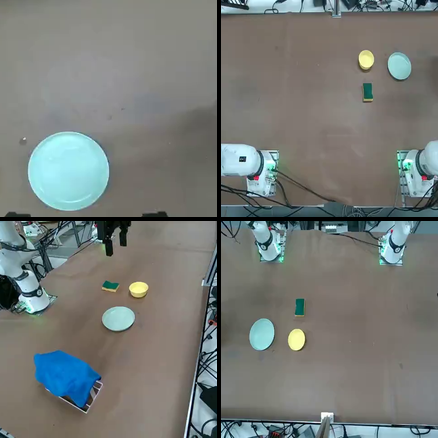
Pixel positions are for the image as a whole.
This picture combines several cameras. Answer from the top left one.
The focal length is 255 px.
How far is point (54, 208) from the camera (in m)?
0.604
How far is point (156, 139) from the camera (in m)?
0.598
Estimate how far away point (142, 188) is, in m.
0.609
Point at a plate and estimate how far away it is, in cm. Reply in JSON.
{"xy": [67, 170], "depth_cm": 59.5}
